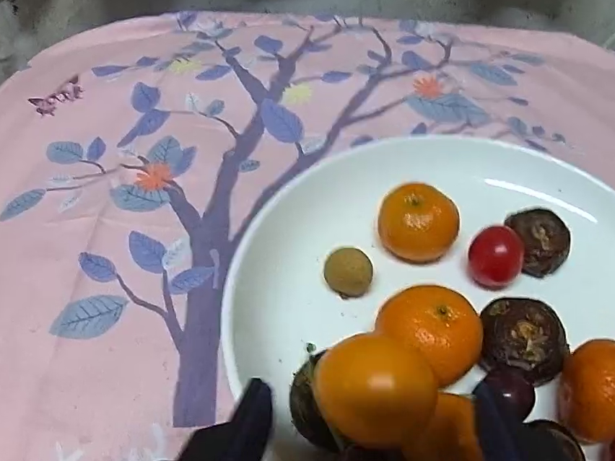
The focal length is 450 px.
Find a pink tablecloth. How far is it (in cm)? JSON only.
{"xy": [16, 325], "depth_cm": 18.8}
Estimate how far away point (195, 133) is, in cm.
30.4
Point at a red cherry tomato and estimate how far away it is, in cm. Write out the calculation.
Pixel: (495, 255)
Edge pixels: (467, 256), (523, 259)
Apparent size = sqrt((523 - 467)**2 + (259 - 256)**2) = 56 px
Physical size ~ 2.9 cm
Depth = focal length * physical size / apparent size = 450 * 2.9 / 56 = 23.3 cm
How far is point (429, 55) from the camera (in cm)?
40.2
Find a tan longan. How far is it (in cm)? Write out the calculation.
Pixel: (349, 272)
Edge pixels: (322, 273), (373, 273)
Apparent size = 373 - 322 = 51 px
Physical size ~ 2.5 cm
Depth = focal length * physical size / apparent size = 450 * 2.5 / 51 = 22.1 cm
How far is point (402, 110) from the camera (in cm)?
33.3
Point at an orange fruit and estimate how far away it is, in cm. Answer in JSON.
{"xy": [376, 399], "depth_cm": 13.2}
